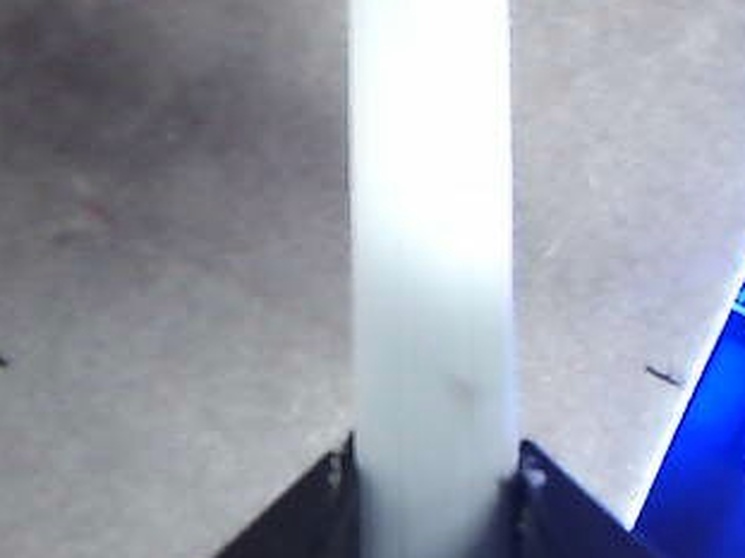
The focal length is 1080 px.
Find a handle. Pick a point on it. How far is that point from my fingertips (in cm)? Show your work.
Where the fingertips would meet: at (434, 479), depth ≈ 13.3 cm
Handle: at (429, 164), depth ≈ 11.7 cm
Forward = object depth - fingertip depth = 11.7 - 13.3 = -1.6 cm
Right of the fingertips ≈ 0.0 cm
Down from the fingertips ≈ -3.7 cm
Straight-line distance = sqrt(forward^2 + right^2 + down^2) = sqrt((-1.6)^2 + 0.0^2 + (-3.7)^2) = 4.0 cm
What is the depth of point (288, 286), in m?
0.258
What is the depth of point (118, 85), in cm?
26.0
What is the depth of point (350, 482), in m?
0.119
